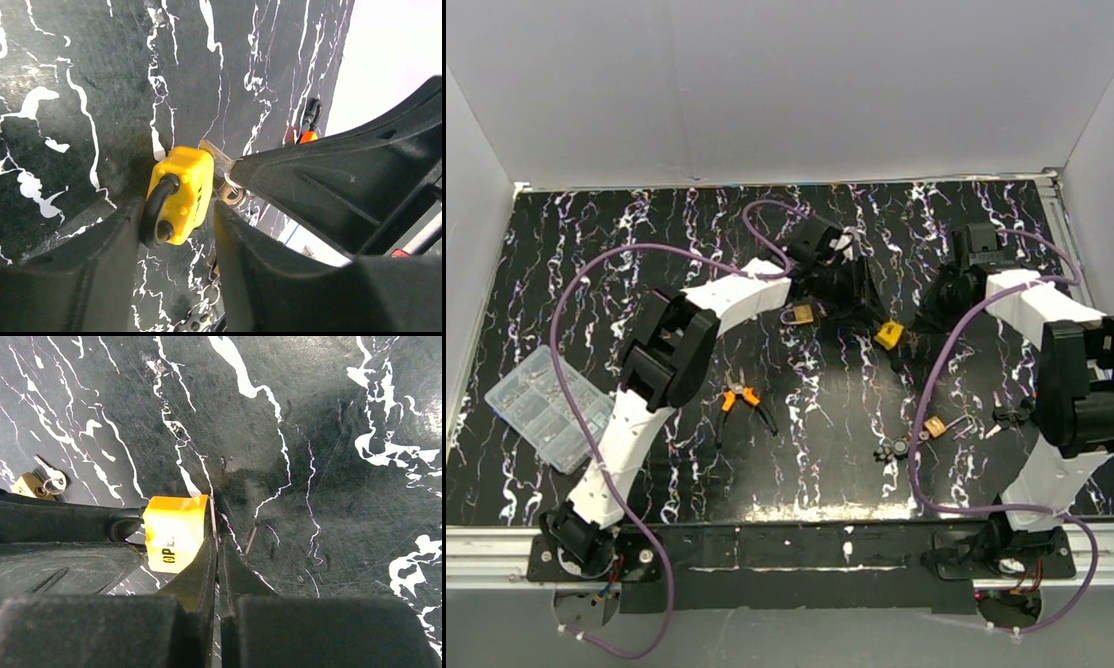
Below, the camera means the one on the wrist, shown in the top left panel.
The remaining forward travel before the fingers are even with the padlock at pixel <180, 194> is 0.5 cm.
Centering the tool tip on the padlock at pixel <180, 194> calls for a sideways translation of 0.2 cm right.
